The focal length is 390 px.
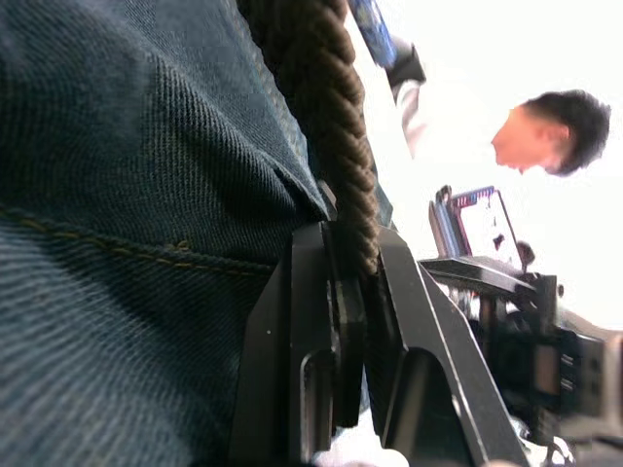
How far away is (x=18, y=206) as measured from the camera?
0.062 metres

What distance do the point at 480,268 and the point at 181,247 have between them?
0.466 ft

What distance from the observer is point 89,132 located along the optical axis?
6.4 centimetres

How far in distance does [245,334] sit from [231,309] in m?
0.033

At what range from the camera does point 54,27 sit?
2.26 inches

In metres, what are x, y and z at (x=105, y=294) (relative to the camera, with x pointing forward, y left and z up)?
(0.070, 0.038, -0.011)

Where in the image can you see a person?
(545, 137)

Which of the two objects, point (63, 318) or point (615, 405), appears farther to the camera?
point (615, 405)

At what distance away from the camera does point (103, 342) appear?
65mm

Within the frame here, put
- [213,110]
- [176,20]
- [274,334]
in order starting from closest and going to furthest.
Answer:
[274,334]
[213,110]
[176,20]

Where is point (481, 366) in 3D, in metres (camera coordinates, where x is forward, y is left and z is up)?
(0.059, -0.027, -0.021)

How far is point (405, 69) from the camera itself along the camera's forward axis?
36.76 inches

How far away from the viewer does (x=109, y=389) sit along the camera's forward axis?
0.064m

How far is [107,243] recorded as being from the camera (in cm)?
7.2

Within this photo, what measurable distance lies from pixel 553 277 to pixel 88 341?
183 mm

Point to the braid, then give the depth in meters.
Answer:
(343, 147), 0.065 meters

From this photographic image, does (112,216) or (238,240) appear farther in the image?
(238,240)

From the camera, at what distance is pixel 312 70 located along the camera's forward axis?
2.48 inches

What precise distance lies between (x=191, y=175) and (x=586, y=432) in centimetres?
18.5
